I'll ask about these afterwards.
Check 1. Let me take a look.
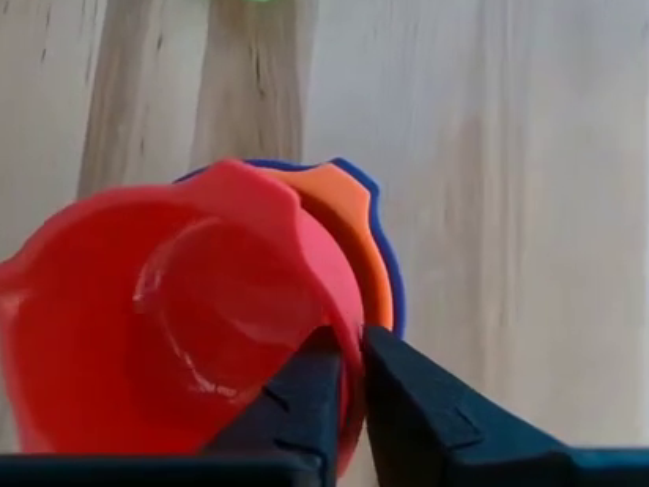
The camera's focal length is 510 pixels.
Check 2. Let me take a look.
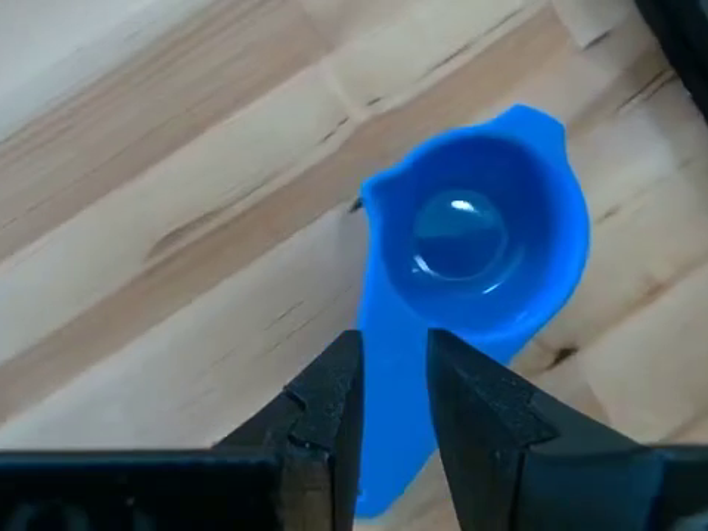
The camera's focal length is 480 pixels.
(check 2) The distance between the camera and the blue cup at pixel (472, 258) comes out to 14.9 cm.
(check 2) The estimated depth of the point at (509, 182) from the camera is 13.8 cm.
